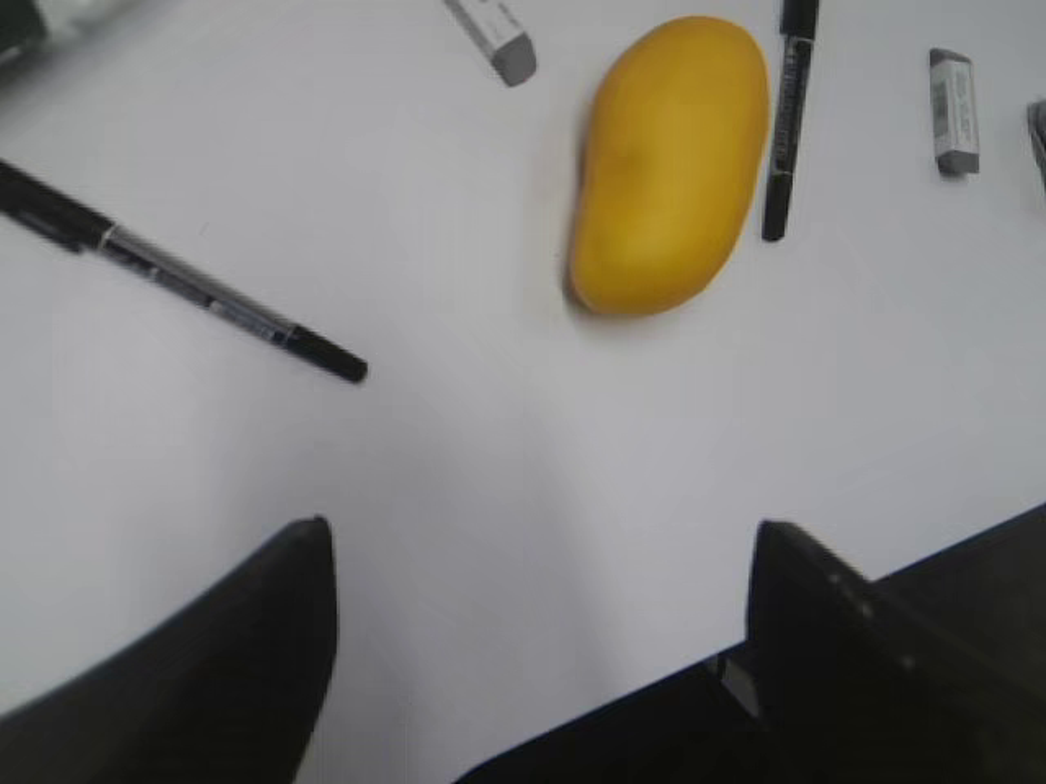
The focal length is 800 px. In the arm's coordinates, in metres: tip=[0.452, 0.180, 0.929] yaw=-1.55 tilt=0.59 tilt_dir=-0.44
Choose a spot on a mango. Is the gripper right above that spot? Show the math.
Mango: at (680, 110)
Where the gripper would land: (394, 525)
Error right in the picture ≈ 0.084 m
Error up in the picture ≈ 0.138 m
Picture right, in the arm's axes = (cos(yaw), sin(yaw)) = (cos(-1.55), sin(-1.55)) = (0.021, -1.000)
Picture up, in the arm's axes = (-sin(yaw), cos(yaw)) = (1.000, 0.021)
Move = error right × picture right + error up × picture up = 0.084 × (0.021, -1.000) + 0.138 × (1.000, 0.021) = (0.140, -0.081) m
New position = tip + move = (0.452, 0.180) + (0.140, -0.081) = (0.592, 0.099) m
Length of the move = √(0.140² + (-0.081)²) = 0.162 m
Lined up (within 0.02 m)? 0.162 ≥ 0.02, so no
